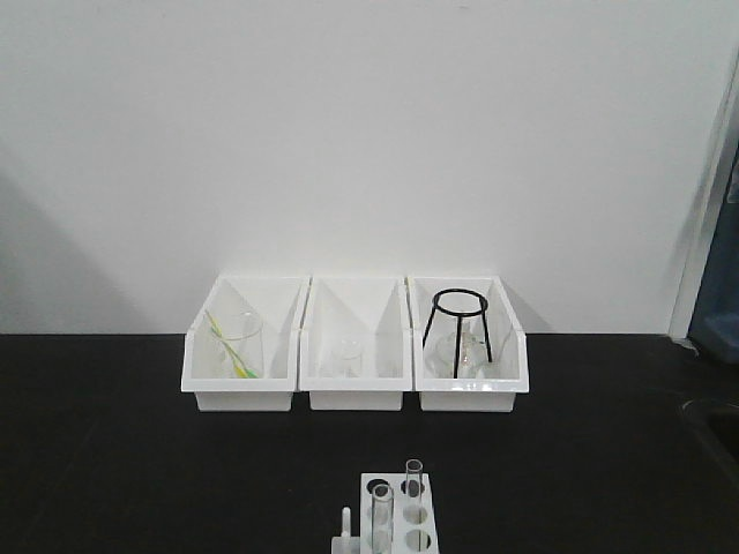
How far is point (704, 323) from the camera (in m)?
0.939
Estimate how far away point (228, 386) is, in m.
0.771
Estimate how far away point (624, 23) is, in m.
0.800
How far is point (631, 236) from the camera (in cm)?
93.4
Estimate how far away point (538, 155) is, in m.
0.875
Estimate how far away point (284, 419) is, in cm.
80.4
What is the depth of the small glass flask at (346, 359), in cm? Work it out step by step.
Edges: (328, 359), (363, 359)
Real size: about 5.7 cm
Apparent size = 363 - 328 = 35 px
Focal length: about 570 px
Depth = focal length * real size / apparent size = 570 * 5.7 / 35 = 92.8 cm
